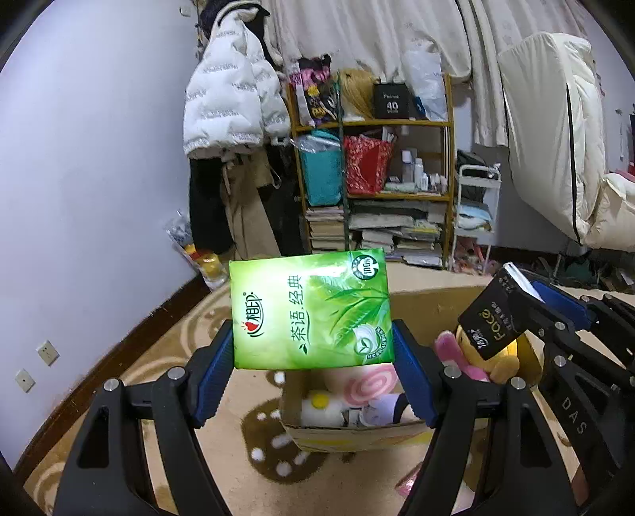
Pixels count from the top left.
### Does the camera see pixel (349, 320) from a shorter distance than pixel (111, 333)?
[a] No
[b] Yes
[b] Yes

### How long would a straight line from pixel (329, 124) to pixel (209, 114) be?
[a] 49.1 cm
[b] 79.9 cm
[a] 49.1 cm

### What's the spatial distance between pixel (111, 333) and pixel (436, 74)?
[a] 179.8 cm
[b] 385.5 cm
[a] 179.8 cm

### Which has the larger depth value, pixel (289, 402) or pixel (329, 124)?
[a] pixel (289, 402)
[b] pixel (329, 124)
[b] pixel (329, 124)

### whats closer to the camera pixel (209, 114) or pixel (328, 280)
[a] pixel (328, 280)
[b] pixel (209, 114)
[a] pixel (328, 280)

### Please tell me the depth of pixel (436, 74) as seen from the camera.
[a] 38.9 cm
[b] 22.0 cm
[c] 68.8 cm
[c] 68.8 cm

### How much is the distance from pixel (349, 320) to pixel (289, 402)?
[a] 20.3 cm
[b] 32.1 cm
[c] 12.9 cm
[c] 12.9 cm

